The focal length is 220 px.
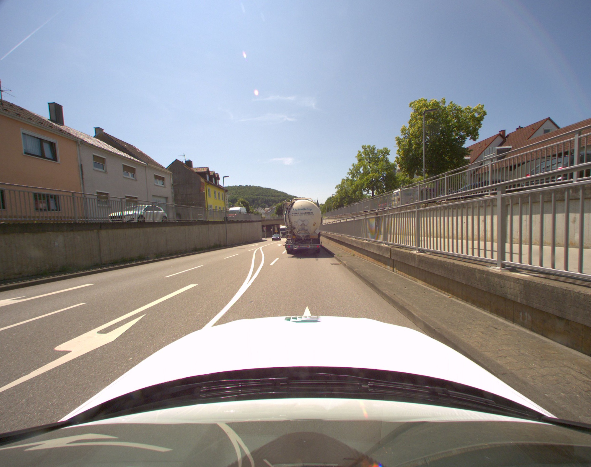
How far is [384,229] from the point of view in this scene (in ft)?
26.9

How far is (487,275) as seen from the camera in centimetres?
343

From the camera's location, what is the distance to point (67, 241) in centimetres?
904

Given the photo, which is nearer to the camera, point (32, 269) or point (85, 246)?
point (32, 269)

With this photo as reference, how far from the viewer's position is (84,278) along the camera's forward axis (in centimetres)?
800

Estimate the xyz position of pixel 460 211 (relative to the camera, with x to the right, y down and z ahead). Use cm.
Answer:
(300, -39, 412)

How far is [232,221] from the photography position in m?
29.9

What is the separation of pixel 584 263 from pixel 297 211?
38.9 feet

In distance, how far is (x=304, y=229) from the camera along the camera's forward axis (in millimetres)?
14145

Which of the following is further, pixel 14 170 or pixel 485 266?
pixel 14 170

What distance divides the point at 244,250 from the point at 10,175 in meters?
14.5

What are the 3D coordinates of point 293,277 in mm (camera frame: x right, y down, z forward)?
(-215, 1535, 7562)

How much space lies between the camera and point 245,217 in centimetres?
3763

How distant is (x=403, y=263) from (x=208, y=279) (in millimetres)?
6243

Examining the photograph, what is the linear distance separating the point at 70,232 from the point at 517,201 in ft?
46.1

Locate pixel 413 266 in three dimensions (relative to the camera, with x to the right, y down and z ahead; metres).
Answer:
(3.09, 0.92, 6.00)

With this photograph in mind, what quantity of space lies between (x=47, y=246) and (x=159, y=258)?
16.8 ft

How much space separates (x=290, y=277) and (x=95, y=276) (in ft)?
24.1

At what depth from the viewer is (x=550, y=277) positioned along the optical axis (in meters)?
2.75

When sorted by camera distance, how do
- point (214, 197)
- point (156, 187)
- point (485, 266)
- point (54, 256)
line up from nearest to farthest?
point (485, 266)
point (54, 256)
point (156, 187)
point (214, 197)

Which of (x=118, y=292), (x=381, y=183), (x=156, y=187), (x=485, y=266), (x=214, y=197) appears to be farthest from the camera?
(x=214, y=197)

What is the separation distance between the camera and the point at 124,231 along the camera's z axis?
39.3ft

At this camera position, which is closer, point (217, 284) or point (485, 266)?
point (485, 266)
